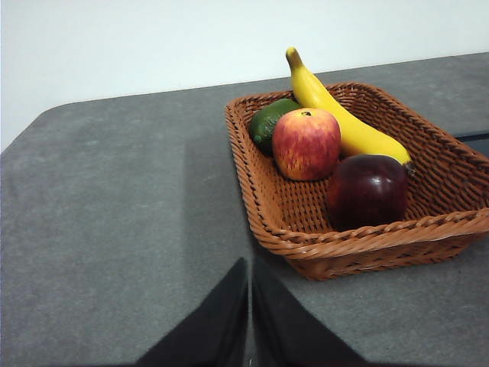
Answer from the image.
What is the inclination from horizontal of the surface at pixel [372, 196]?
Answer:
71 degrees
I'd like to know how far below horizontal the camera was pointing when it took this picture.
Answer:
33 degrees
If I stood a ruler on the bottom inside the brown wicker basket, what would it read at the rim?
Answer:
5 cm
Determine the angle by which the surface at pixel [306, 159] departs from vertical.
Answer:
5 degrees
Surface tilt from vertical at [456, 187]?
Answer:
24 degrees
